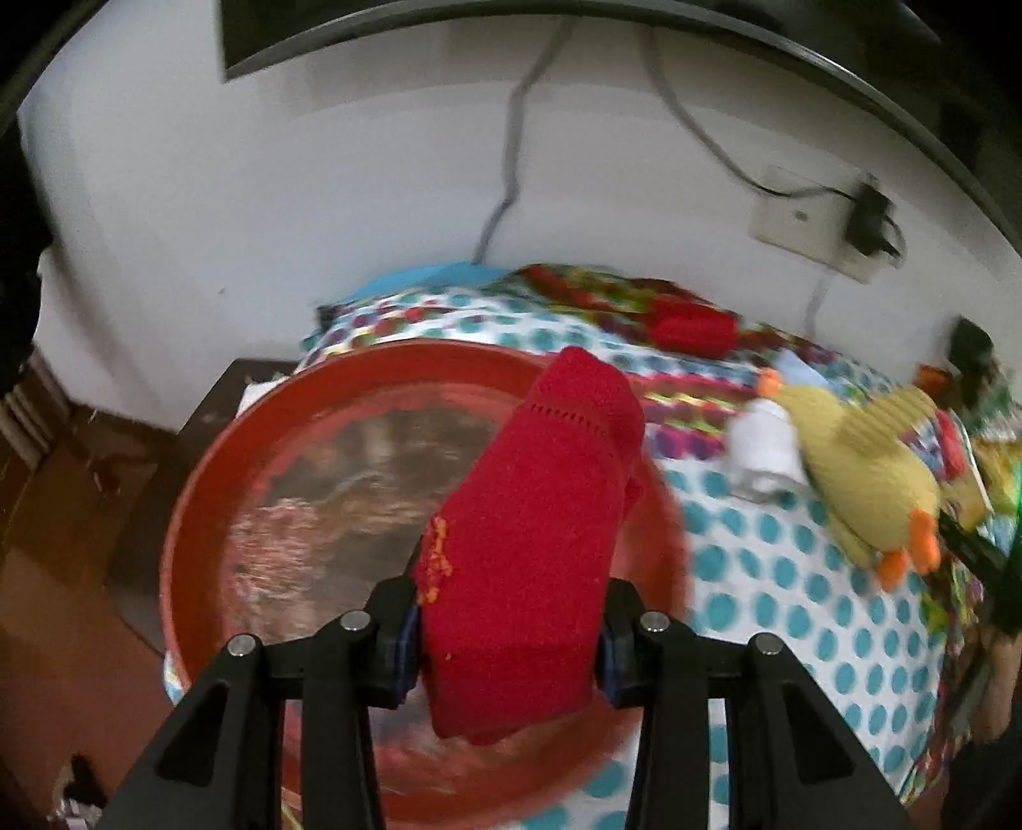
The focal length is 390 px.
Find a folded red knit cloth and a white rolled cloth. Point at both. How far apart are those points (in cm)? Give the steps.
Folded red knit cloth: at (536, 536), depth ≈ 8.4 cm
White rolled cloth: at (763, 453), depth ≈ 22.7 cm
Offset in the image plane ≈ 17.2 cm
Depth offset = 22.7 − 8.4 = 14.3 cm
Distance = √(offset in the image plane² + depth offset²) = √(17.2² + 14.3²) = 22.4 cm
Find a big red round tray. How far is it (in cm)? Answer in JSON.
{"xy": [197, 511], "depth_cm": 21.0}
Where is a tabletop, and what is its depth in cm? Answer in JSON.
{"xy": [766, 587], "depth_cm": 20.4}
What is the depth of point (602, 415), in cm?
10.5
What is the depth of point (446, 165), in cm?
32.2
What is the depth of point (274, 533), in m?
0.233
